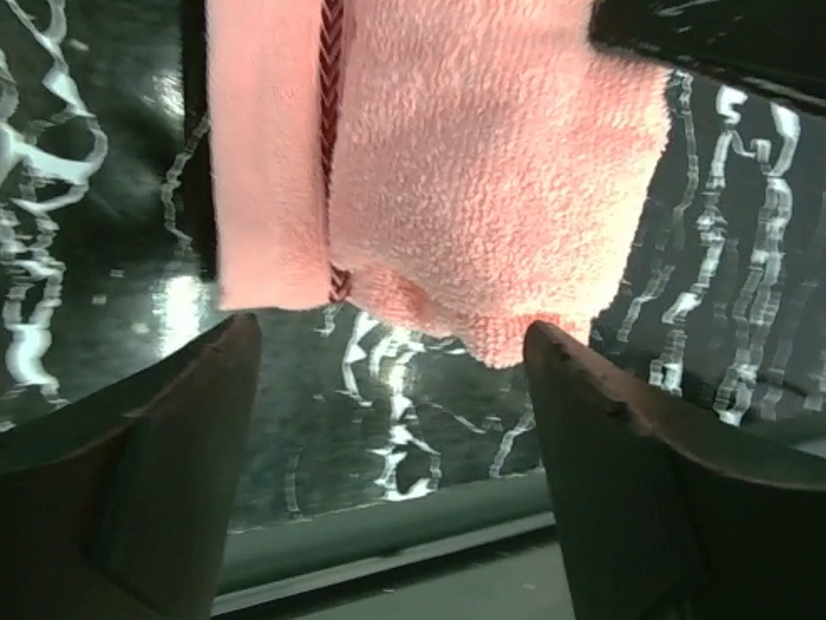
does the gripper's pointing line pass within 5 cm of the towel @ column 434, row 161
(a) No (b) Yes

(b) Yes

how much further forward from fingertips to the towel
Round it.

4 cm

